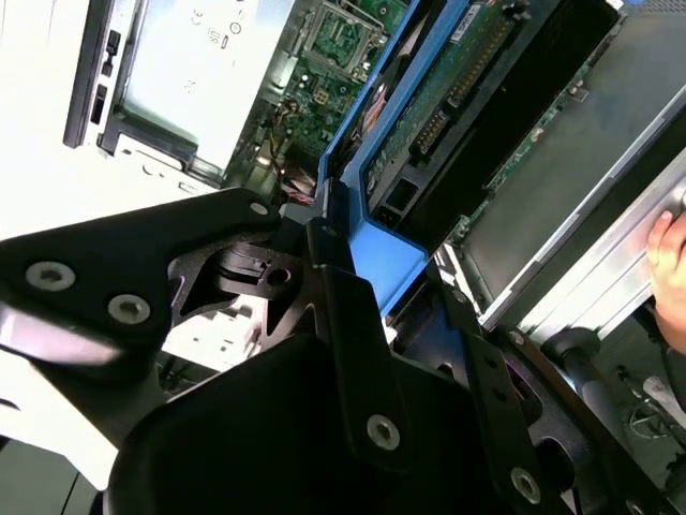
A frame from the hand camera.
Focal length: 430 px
lens-to-point [215, 231] distance (centimeters): 9.4
deeper of point [367, 418] and the blue side rails at [387, 253]: blue side rails at [387, 253]
measured depth of point [531, 151] (centimeters): 43.0
